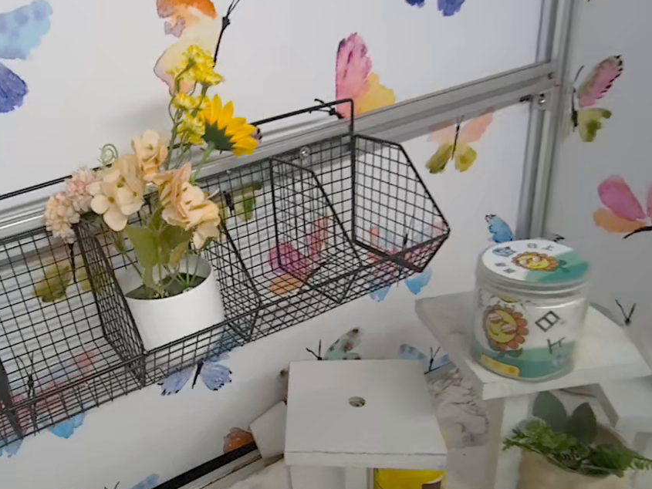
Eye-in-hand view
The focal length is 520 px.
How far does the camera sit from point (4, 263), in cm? 45.1 cm, roughly.
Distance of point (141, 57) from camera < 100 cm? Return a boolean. True
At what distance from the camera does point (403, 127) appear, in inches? 27.4 in from the camera.
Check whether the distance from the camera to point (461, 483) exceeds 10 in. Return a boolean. True
